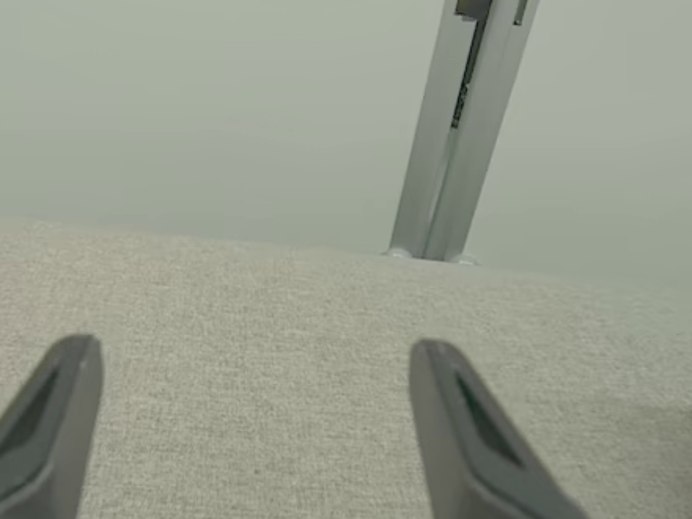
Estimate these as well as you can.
Q1. How far is the spot at (301,348) from where the picture was taken? Report lengths in cm. Roughly is fine. Reply in plain English.
A1. The spot at (301,348) lies at roughly 35 cm from the camera.

Q2. Check whether the distance from the camera to the spot at (41,499) exceeds 4 cm.
A2. yes

Q3. Please report the distance between the lens and the spot at (241,183). Report lengths in cm. Roughly is fine. Reply in plain English.
A3. From the viewpoint of this photo, the spot at (241,183) is 75 cm away.

Q4. Distance of the spot at (379,194) from the lens? Report lengths in cm. Roughly is fine. Reply in plain English.
A4. The spot at (379,194) has a depth from the camera of 77 cm.

Q5. Which would the camera see as farther away: the spot at (592,304) or the spot at (552,21)? Reply in plain English.
A5. Out of the spot at (592,304) and the spot at (552,21), the one further from the camera is the spot at (552,21).

Q6. How much distance separates the camera from the spot at (184,68)? Report lengths in cm. Roughly is fine. Reply in plain English.
A6. From the lens, the spot at (184,68) is about 70 cm away.

